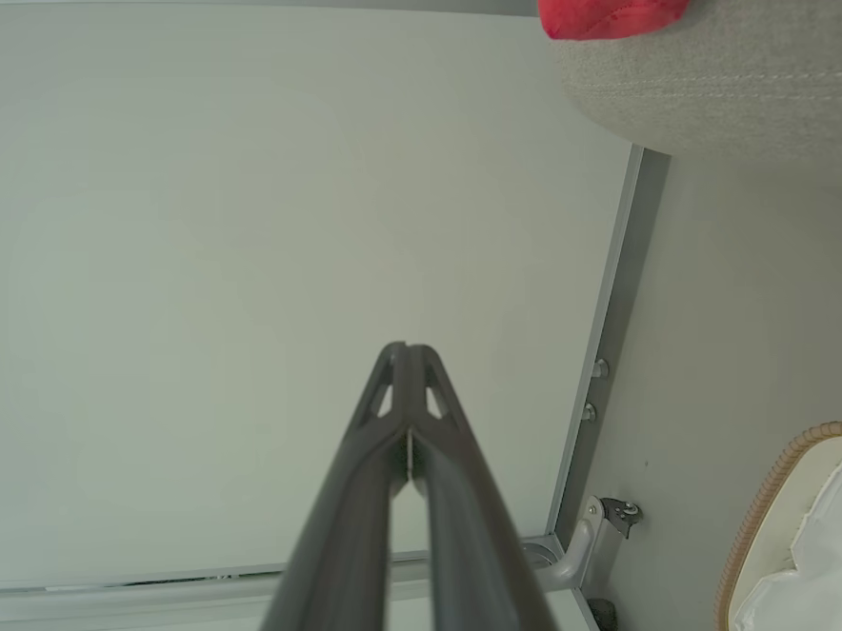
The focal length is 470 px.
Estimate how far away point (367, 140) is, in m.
0.624
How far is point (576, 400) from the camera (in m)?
0.872
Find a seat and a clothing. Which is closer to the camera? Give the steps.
Seat: at (784, 80), depth ≈ 16.8 cm
Clothing: at (607, 6), depth ≈ 19.1 cm
Depths: 16.8 < 19.1
Answer: seat
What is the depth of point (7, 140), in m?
0.569
